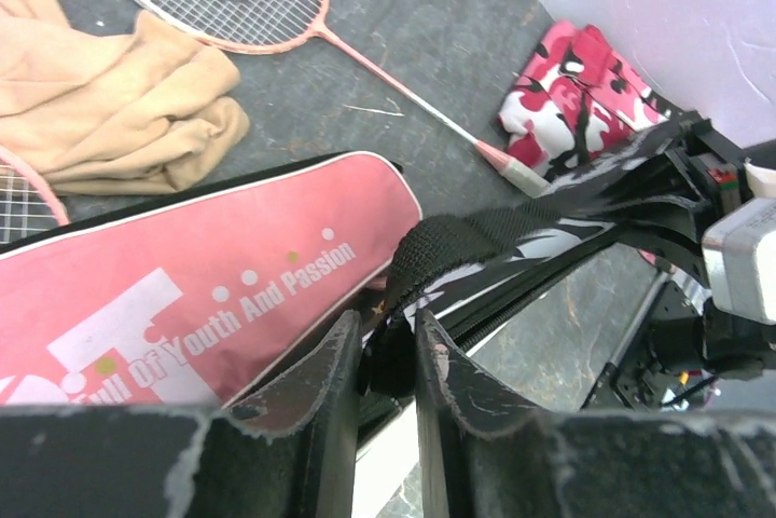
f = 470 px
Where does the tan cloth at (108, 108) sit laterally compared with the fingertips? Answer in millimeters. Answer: Left 199 mm
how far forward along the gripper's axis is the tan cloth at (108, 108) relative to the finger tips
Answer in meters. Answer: 0.212 m
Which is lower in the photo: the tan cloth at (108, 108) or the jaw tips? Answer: The jaw tips
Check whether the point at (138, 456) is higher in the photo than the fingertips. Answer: No
